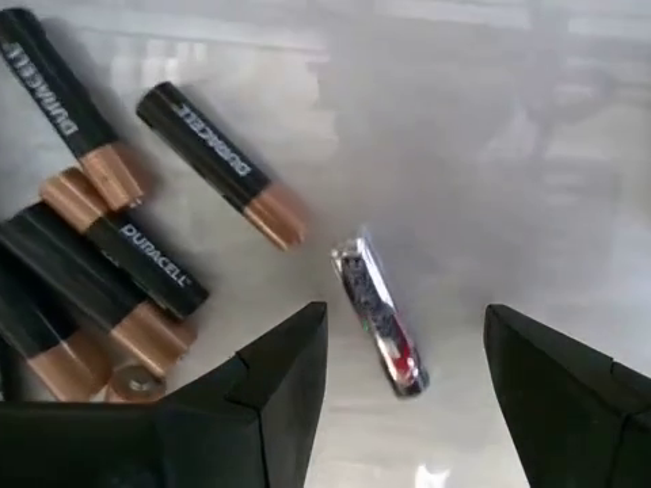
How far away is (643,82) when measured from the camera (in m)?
0.087

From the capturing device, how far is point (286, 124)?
10.0 cm

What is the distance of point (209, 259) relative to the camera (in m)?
0.113

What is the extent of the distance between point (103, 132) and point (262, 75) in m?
0.036

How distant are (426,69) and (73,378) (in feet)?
0.364

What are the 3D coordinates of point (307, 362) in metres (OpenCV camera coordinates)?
(-0.003, 0.023, 0.085)

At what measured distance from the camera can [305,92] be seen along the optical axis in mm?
97

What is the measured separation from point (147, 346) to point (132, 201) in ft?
0.113

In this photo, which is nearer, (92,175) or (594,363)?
(594,363)

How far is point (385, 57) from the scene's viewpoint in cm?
9.2

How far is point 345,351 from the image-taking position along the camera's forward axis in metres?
0.117

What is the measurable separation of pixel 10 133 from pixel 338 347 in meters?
0.093

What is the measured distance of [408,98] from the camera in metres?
0.094

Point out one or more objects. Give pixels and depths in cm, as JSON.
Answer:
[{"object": "silvery battery", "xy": [379, 316], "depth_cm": 10.7}]

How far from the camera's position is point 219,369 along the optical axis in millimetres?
72

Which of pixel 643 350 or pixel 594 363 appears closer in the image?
pixel 594 363

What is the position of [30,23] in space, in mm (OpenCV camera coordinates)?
(-58, -44, 91)
